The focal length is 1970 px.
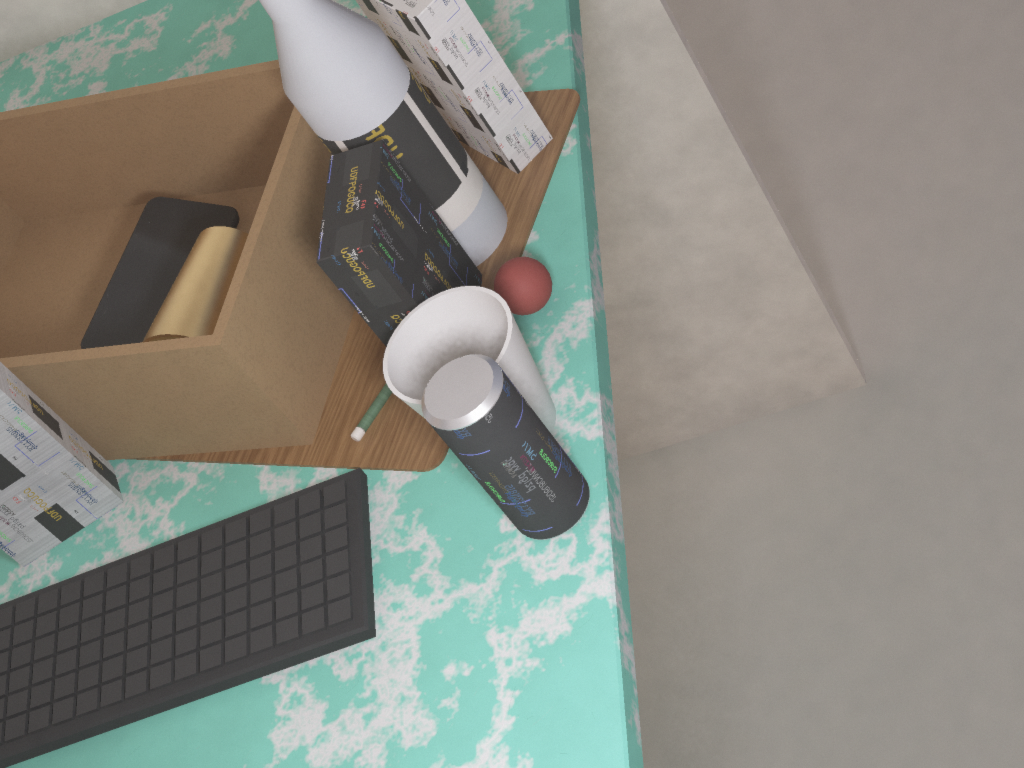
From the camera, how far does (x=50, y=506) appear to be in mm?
1401

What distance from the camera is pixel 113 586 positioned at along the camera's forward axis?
1.354 metres

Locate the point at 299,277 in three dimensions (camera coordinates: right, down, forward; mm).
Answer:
(-147, -74, 1370)

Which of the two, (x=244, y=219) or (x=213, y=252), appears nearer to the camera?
(x=213, y=252)

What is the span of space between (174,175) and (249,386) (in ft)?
1.036

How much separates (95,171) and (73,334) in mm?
137

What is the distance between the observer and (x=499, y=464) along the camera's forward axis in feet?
3.818

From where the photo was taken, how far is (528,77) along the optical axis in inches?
59.00

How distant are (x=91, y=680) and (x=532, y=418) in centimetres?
36.8

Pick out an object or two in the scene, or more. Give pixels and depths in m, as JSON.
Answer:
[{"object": "ball", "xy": [523, 285], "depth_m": 1.321}, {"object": "can", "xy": [505, 446], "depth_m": 1.155}]

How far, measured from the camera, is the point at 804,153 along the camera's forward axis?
252.3 cm

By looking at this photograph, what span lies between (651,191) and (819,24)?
74.7 cm

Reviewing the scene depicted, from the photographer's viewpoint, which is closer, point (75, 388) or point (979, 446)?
point (75, 388)

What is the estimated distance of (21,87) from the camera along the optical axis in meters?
1.811

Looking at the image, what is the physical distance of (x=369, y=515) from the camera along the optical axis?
1.309 metres

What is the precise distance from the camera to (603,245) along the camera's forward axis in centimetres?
207.4

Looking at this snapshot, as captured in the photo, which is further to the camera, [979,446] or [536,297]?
[979,446]

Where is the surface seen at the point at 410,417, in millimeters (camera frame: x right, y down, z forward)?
(-69, 23, 1341)
